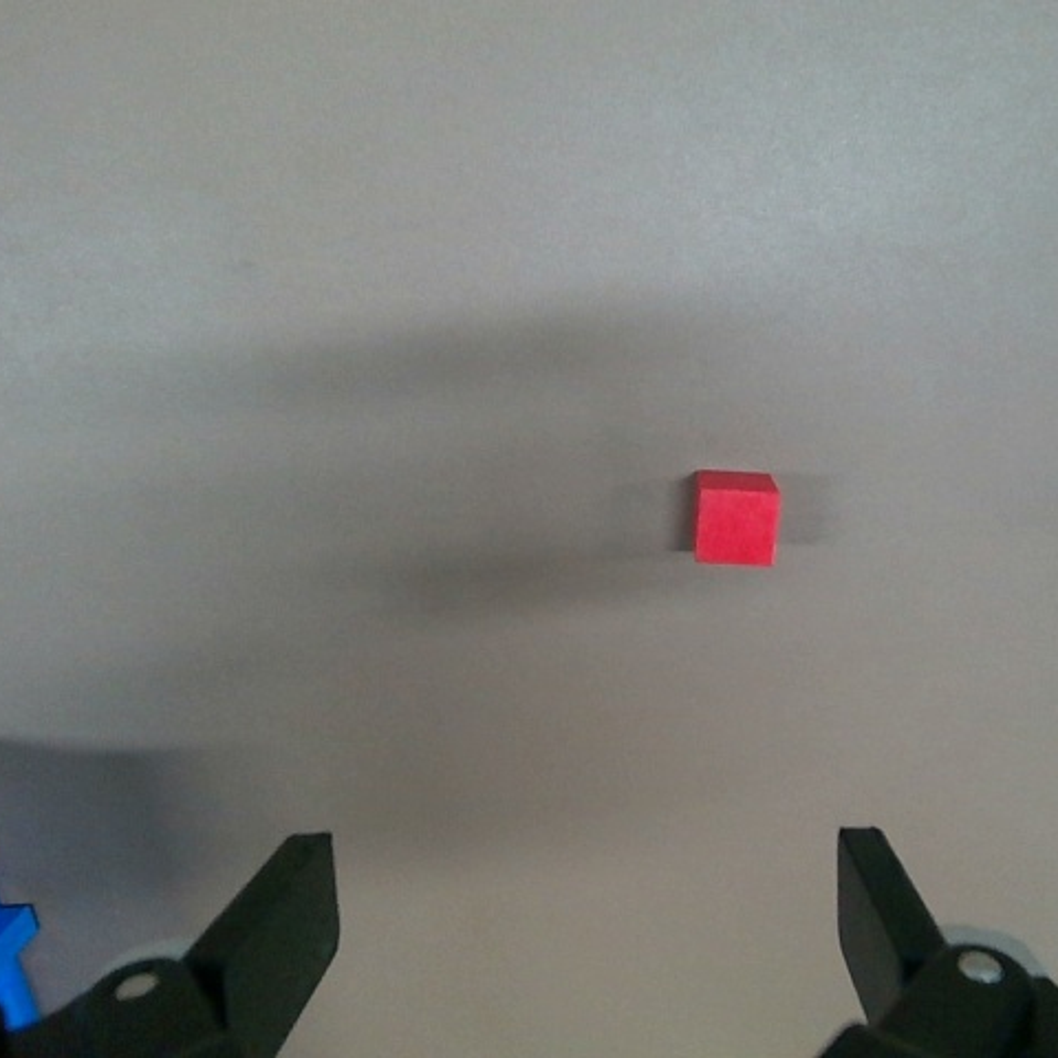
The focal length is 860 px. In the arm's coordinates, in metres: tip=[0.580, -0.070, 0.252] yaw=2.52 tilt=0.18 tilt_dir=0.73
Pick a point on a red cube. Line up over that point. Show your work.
Red cube: pixel (737, 519)
Going straight down, the gripper lands at: (636, 500)
Gap right in the image ≈ 0.046 m
Gap up in the image ≈ 0.000 m
Image right, in the arm's axes = (cos(yaw), sin(yaw)) = (cos(2.52), sin(2.52)) = (-0.813, 0.582)
Image up, in the arm's axes = (-sin(yaw), cos(yaw)) = (-0.582, -0.813)
Move = gap right · image right + gap up · image up = 0.046 · (-0.813, 0.582) + 0.000 · (-0.582, -0.813) = (-0.037, 0.027) m
New position = tip + move = (0.580, -0.070) + (-0.037, 0.027) = (0.543, -0.043) m
Distance to move = √((-0.037)² + 0.027²) = 0.046 m
Already lined up (within 0.02 m)? 0.046 ≥ 0.02, so no
